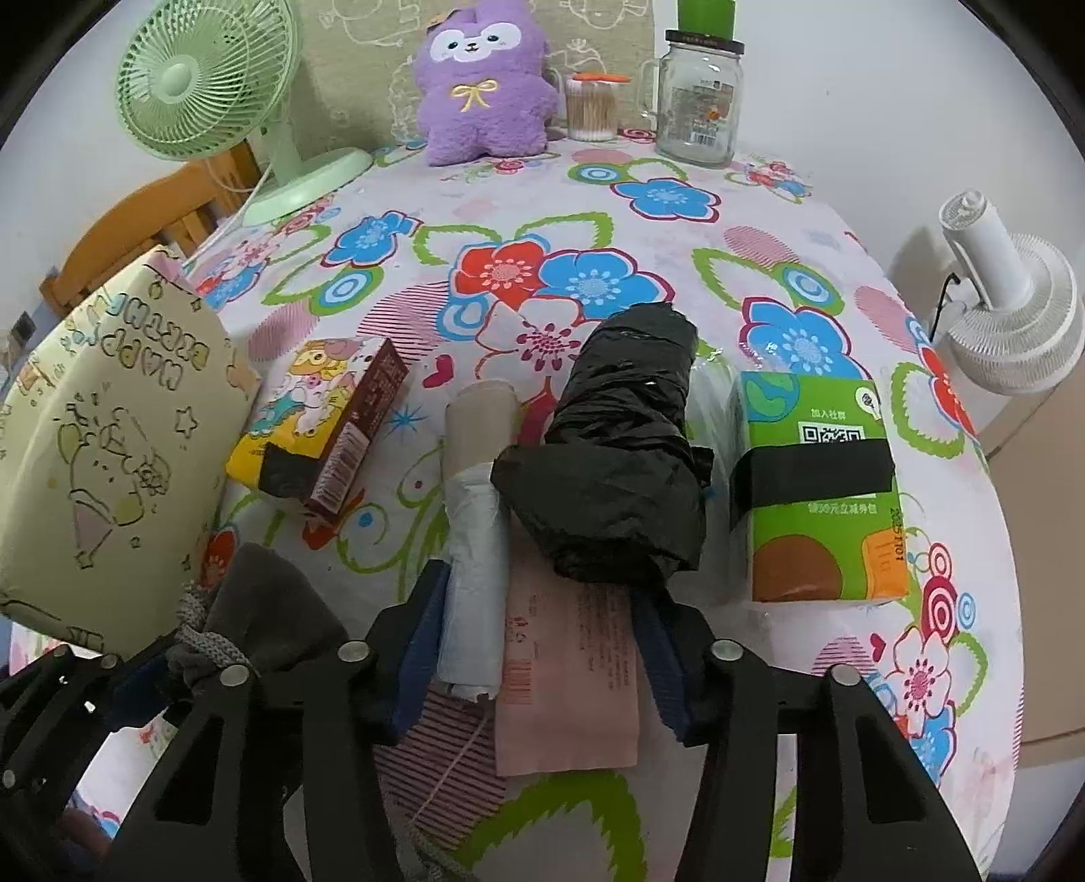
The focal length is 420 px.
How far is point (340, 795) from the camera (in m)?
0.04
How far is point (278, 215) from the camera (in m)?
0.33
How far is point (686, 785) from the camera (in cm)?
9.2
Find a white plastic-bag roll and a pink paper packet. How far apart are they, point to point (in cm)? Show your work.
White plastic-bag roll: at (480, 420), depth ≈ 13.1 cm
Pink paper packet: at (567, 699), depth ≈ 10.2 cm
Offset across the image ≈ 8.3 cm
Depth offset = 13.1 − 10.2 = 2.9 cm
Straight-line distance = √(offset across the image² + depth offset²) = √(8.3² + 2.9²) = 8.8 cm
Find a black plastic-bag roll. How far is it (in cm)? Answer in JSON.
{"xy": [608, 497], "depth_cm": 9.7}
